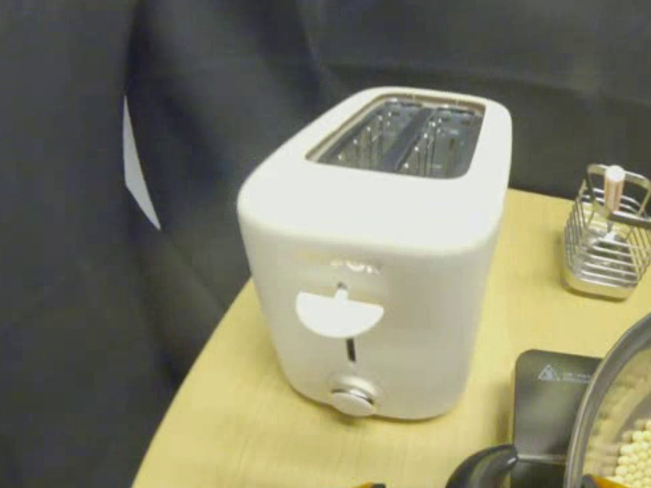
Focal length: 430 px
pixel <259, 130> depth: 61.3 cm
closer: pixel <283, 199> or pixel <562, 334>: pixel <283, 199>
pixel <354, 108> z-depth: 31.9 cm
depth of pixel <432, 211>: 18.1 cm
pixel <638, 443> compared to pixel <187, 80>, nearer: pixel <638, 443>
